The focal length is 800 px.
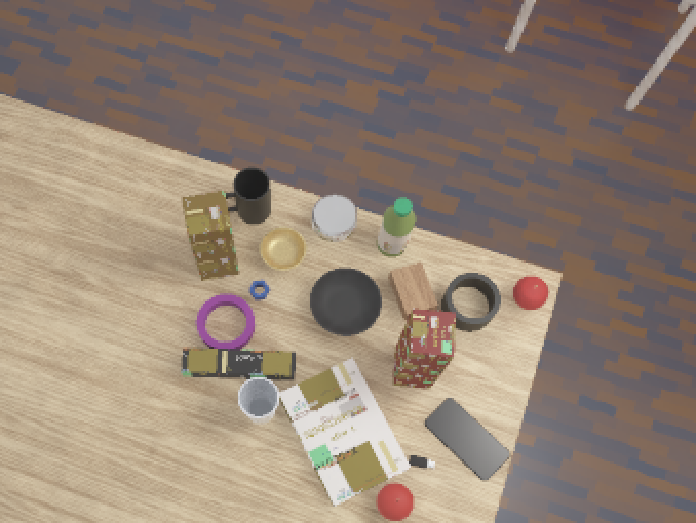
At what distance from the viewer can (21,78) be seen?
232.4 cm

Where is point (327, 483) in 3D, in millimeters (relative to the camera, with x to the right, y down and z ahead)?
(-34, 373, 1325)

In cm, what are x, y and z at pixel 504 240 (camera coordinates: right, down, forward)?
(42.1, -5.2, 223.3)

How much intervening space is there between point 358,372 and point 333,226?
10.87 inches

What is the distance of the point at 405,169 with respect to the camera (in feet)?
7.530

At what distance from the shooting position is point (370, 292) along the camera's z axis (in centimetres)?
146.8

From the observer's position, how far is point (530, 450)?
2.025m

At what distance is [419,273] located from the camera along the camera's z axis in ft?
4.808

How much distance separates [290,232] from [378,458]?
0.446 meters

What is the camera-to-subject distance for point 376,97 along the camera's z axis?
2375mm

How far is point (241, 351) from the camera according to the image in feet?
4.554

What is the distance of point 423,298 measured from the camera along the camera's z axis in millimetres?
1448

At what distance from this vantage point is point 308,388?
4.538 ft

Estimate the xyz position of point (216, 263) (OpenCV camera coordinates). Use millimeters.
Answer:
(-232, 4, 1406)

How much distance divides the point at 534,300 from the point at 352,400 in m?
0.370

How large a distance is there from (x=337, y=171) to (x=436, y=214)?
0.981 feet
